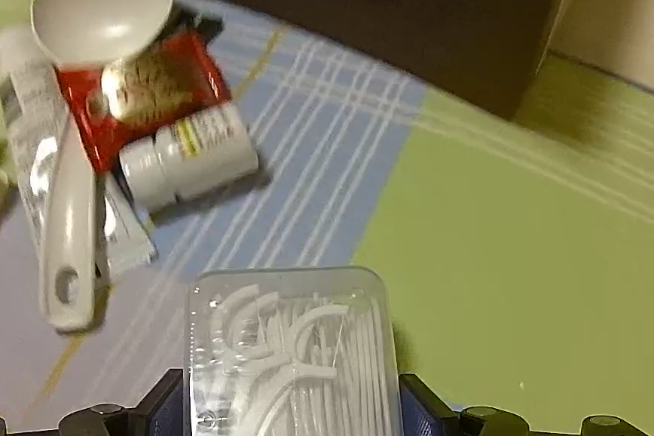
Operator: Is the small bottle at pixel column 200, row 151 wider than a width of 2.7 inches?
A: No
B: Yes
Robot: A
Operator: How must the red snack packet at pixel column 125, row 101 translate in the camera frame (left/right, up/down, forward/back) to arrive where the small bottle at pixel column 200, row 151 is?
A: right by 1.2 inches / up by 0.8 inches / back by 0.2 inches
B: right by 1.2 inches / down by 0.8 inches / back by 0.2 inches
C: left by 1.2 inches / up by 0.8 inches / back by 0.2 inches
D: left by 1.2 inches / down by 0.8 inches / back by 0.2 inches
Robot: B
